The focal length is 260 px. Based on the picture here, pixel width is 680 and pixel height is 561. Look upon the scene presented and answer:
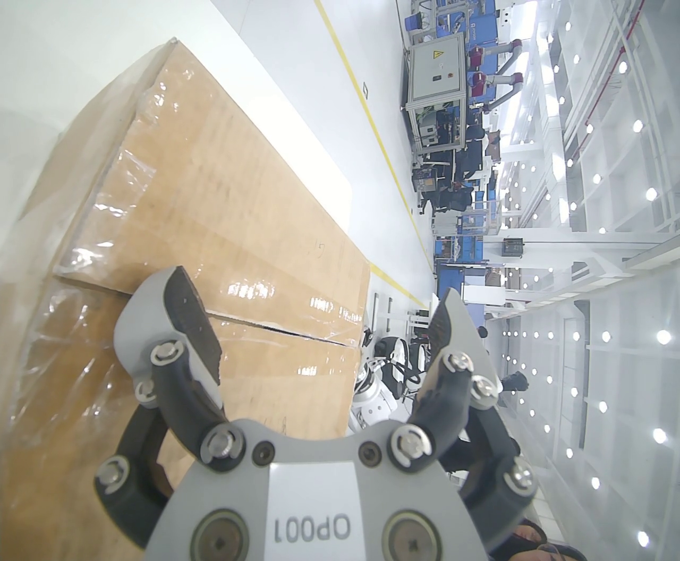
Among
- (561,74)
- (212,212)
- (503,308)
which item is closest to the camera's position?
(212,212)

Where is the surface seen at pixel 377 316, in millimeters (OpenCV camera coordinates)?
(685, 491, 3182)

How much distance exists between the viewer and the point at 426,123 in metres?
4.178

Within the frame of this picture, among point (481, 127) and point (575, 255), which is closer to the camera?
point (481, 127)

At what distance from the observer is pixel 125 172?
3.54 inches

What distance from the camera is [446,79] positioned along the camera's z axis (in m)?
3.600

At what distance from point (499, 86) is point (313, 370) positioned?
553.5cm

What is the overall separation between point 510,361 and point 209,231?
9.344 m

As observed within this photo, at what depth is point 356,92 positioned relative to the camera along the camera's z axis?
2317 mm

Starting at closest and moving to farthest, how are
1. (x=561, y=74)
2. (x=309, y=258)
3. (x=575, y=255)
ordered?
(x=309, y=258)
(x=561, y=74)
(x=575, y=255)

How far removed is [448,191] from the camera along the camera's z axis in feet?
19.231

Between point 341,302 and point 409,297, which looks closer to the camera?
point 341,302

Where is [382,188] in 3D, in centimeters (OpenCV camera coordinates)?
(75.2, -111.9, 319.6)

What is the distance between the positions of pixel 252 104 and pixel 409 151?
493.3 centimetres

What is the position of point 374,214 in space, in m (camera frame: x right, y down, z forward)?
(0.593, -0.728, 2.951)

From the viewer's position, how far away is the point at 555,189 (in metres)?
6.100

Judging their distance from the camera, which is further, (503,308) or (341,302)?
(503,308)

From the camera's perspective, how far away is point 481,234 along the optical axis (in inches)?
279.83

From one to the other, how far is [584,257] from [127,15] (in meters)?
9.082

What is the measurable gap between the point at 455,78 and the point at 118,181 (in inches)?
193.71

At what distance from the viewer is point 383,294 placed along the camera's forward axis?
3380 millimetres

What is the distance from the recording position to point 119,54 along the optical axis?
0.709 feet

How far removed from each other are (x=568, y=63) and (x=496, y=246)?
173.41 inches
